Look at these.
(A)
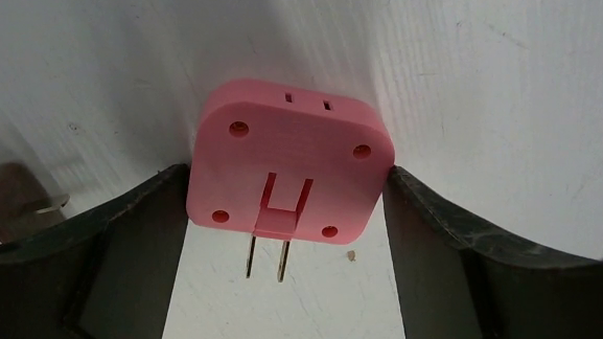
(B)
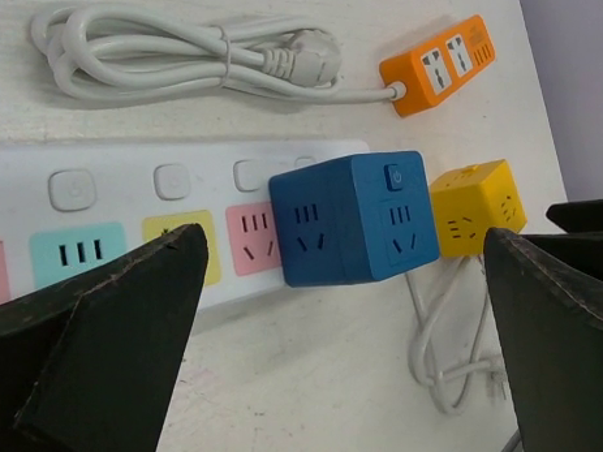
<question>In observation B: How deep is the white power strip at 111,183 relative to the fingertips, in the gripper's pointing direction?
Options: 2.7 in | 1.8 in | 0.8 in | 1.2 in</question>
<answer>1.8 in</answer>
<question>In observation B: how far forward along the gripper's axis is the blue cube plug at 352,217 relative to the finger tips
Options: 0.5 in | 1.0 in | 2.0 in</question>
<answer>2.0 in</answer>
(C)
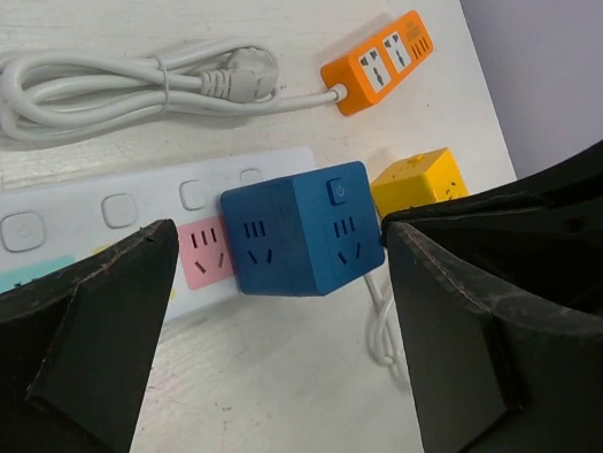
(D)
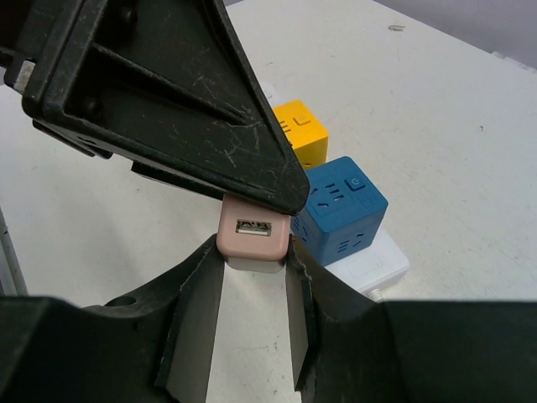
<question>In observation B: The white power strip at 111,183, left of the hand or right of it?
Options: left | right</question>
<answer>left</answer>
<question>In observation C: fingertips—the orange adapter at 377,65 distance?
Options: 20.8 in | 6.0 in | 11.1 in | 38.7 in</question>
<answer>11.1 in</answer>
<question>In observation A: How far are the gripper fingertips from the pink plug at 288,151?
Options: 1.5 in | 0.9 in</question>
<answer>0.9 in</answer>
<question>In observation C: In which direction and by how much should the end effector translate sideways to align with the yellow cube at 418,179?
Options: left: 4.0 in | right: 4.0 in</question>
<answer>right: 4.0 in</answer>
